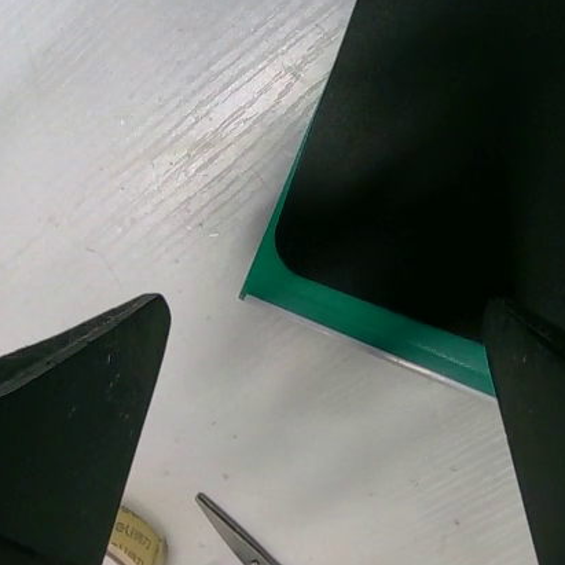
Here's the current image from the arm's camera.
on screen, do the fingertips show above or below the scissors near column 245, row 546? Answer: above
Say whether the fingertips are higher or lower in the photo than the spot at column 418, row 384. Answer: higher
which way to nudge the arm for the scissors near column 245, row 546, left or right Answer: left
